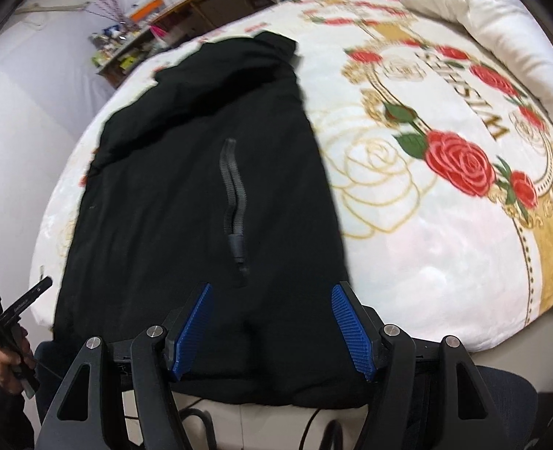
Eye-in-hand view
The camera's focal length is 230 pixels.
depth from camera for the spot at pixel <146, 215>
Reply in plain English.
The range from the camera to the spot at pixel <146, 215> is 25.9 centimeters.
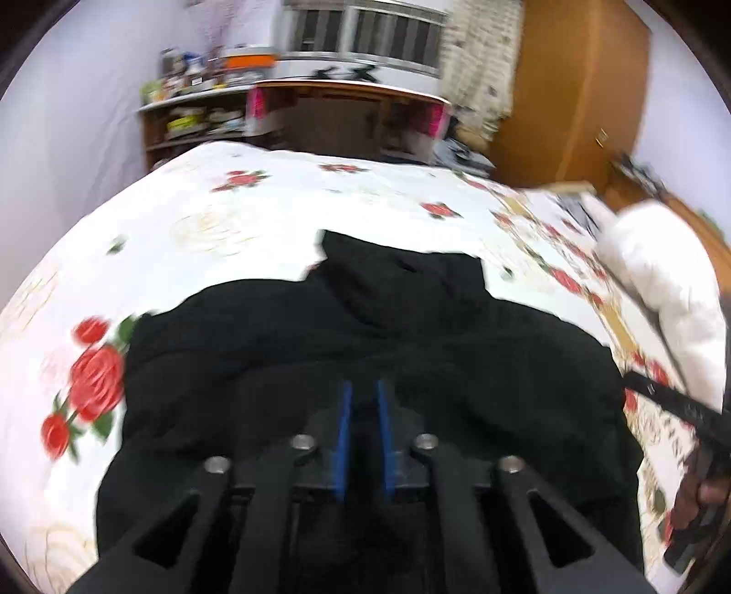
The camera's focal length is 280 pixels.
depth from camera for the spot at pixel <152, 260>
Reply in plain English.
The range from the camera to the spot at pixel <152, 260> is 33.0 centimeters.
